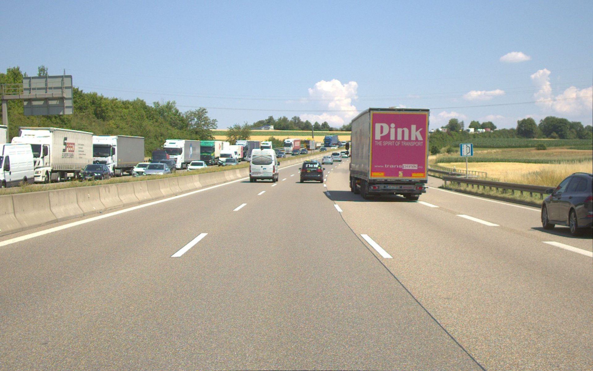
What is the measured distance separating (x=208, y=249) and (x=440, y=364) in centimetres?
1121

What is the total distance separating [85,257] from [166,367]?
9446mm

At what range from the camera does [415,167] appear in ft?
145

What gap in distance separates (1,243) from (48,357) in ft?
39.0

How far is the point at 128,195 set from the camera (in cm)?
3776

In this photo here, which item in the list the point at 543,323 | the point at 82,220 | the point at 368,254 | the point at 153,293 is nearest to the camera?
the point at 543,323

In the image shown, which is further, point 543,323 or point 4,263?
point 4,263

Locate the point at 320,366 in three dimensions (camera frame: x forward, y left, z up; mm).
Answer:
(8141, -199, -1413)

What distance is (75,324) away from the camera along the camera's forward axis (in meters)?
10.2

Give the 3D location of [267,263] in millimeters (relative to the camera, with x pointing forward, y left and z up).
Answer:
(16628, 424, -1273)

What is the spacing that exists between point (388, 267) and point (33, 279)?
17.7 feet

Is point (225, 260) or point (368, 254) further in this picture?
point (368, 254)

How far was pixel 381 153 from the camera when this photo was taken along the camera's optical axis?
43.9m

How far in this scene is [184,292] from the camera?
12678mm

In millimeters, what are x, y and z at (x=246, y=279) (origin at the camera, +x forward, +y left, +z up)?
(14324, 653, -1311)

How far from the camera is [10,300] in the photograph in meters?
11.8

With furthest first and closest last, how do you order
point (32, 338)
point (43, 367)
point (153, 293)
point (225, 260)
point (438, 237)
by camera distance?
point (438, 237) → point (225, 260) → point (153, 293) → point (32, 338) → point (43, 367)

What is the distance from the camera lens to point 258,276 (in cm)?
1470

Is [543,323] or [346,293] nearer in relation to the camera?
[543,323]

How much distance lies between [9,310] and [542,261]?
9750 millimetres

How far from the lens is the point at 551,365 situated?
834cm

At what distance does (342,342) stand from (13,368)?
9.52 feet

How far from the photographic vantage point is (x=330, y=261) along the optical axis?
669 inches
